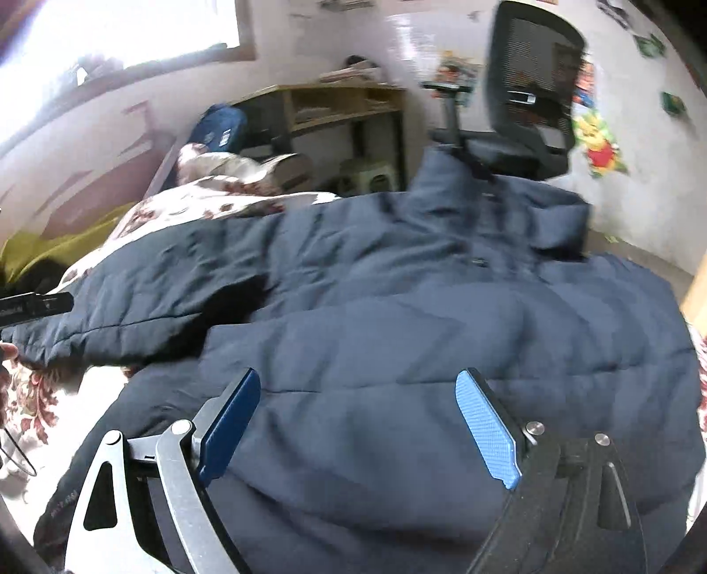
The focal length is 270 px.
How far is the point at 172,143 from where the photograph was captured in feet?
2.176

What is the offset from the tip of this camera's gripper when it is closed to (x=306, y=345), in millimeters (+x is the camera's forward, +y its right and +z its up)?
(52, -34, 3)

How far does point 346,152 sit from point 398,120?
0.418 meters

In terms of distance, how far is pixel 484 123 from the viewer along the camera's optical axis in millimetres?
1247

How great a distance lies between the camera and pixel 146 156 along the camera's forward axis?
59.8 cm

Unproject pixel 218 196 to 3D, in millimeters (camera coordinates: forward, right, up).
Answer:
(430, -254, 187)

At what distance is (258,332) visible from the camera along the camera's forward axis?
0.672 ft

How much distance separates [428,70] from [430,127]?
1.298 feet

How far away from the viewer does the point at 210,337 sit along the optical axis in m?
0.211

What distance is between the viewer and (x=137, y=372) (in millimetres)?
193

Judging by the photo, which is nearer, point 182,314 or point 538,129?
point 182,314

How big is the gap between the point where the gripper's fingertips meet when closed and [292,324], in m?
0.090

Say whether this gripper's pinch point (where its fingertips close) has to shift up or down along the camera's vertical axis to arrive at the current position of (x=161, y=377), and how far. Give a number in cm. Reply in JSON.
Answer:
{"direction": "down", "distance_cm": 3.1}

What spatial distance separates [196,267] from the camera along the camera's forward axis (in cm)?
26.4

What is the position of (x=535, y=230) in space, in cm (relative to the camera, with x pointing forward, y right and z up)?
(26.5, 21.5, 8.0)

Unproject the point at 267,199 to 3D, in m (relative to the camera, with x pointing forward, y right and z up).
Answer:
(0.387, -0.136, 0.153)

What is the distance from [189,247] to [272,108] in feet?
1.948

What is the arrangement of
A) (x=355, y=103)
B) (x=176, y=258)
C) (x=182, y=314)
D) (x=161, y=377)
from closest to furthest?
(x=161, y=377), (x=182, y=314), (x=176, y=258), (x=355, y=103)

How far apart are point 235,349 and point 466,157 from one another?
1.082 feet

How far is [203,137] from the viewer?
625mm

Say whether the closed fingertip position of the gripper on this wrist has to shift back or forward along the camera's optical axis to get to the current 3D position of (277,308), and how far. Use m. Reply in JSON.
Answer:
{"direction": "forward", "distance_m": 0.126}

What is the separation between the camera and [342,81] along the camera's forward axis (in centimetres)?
109.9

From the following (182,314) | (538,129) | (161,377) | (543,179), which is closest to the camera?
(161,377)

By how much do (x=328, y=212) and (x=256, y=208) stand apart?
12.2cm

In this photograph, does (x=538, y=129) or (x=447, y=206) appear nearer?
(x=447, y=206)

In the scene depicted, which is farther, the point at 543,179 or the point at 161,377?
the point at 543,179

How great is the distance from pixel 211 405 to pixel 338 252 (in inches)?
9.18
